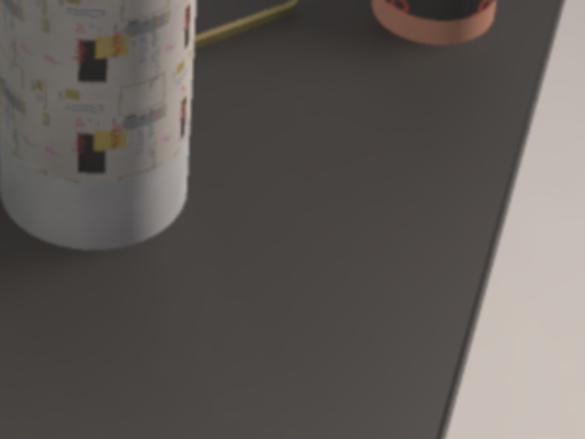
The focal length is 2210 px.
Estimate how far from the lens the spot at pixel <57, 32> is. Tell me briefly.

It's about 930 mm away.

Measure how far the spot at pixel <356, 129> and the spot at pixel <440, 383> are from each other. Tell me briefly.

About 174 mm.

I'd like the distance from the camera to the spot at pixel <94, 6>. Tell me briefly.

Looks like 919 mm.

Camera-to-spot at pixel <327, 366> range? Tell me briefly.

Somewhere near 964 mm.

